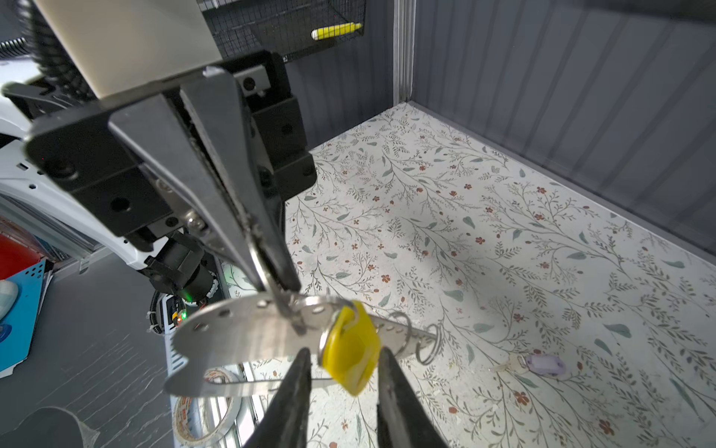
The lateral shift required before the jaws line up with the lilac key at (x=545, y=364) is 27.9 cm to the right.
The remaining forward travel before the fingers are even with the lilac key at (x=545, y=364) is 17.2 cm.
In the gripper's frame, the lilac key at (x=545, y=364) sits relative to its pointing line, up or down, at 24.1 cm down.
